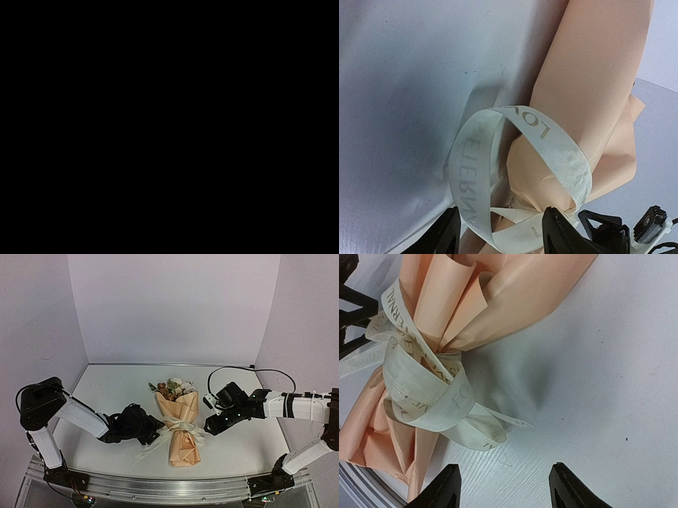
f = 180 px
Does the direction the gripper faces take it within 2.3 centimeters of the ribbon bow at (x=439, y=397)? no
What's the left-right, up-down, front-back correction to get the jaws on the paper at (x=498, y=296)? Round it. 1 centimeter left; 9 centimeters up; 6 centimeters forward
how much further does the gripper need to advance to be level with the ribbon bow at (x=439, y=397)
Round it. 4 centimeters
